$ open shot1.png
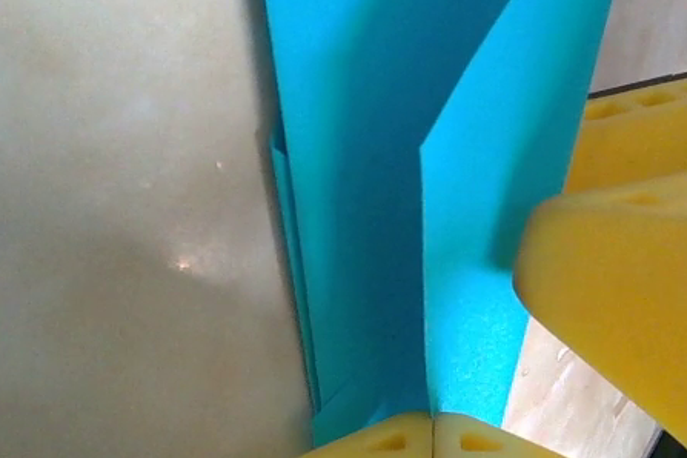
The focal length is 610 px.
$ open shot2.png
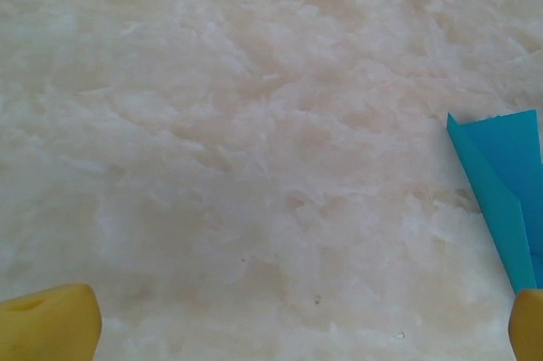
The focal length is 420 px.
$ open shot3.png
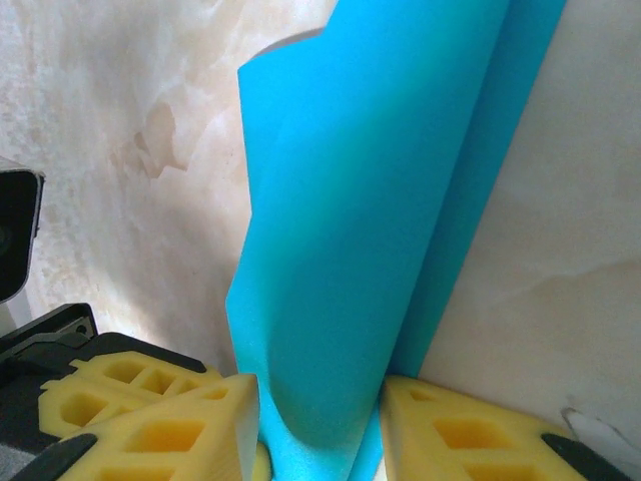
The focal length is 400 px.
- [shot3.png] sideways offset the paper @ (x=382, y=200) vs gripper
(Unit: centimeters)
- 1.0 cm right
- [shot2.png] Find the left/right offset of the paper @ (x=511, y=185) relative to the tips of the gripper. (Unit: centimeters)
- 14.4 cm right
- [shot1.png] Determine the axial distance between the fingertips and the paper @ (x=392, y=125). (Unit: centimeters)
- 0.9 cm
